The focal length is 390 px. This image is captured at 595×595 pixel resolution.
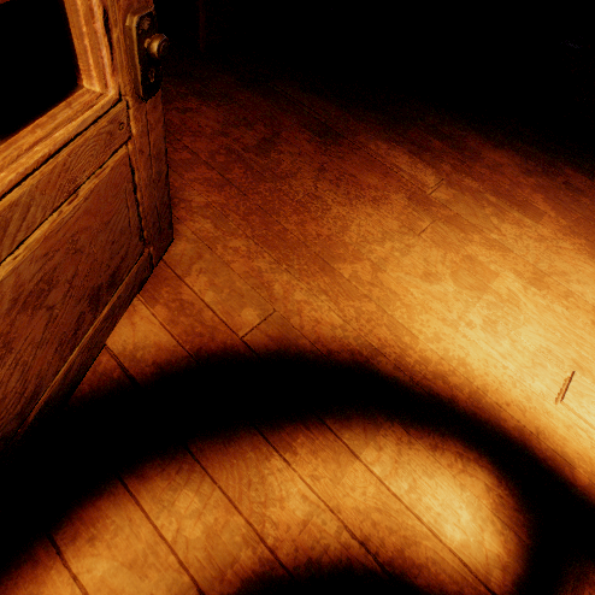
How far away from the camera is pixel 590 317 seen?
8.26ft

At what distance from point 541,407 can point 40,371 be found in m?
2.30

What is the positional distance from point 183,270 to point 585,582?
226 centimetres

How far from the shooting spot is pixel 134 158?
1508 mm

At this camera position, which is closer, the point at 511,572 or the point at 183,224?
the point at 511,572

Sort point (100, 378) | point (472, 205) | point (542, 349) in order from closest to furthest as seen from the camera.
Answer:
1. point (100, 378)
2. point (542, 349)
3. point (472, 205)

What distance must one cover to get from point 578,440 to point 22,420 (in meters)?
2.47

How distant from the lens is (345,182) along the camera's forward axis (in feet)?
9.38

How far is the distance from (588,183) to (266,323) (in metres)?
3.57

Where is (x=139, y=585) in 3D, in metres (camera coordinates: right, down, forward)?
(-0.52, 0.95, 1.37)

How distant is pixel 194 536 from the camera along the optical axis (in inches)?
58.1

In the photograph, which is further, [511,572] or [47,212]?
[511,572]

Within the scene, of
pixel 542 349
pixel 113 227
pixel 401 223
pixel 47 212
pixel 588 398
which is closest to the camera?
pixel 47 212

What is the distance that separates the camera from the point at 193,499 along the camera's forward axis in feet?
5.04

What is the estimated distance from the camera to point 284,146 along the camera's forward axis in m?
2.99

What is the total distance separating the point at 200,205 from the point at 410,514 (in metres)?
2.00

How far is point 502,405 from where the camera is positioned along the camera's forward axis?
2013 millimetres

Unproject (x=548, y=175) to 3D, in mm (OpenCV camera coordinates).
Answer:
(2409, -1180, 3535)

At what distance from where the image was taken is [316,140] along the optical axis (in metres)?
3.12

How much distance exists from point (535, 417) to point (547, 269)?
4.04 ft

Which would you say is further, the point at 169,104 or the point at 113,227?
the point at 169,104

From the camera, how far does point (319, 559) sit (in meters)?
1.50

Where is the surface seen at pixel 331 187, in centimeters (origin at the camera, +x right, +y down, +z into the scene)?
(26, -83, 280)
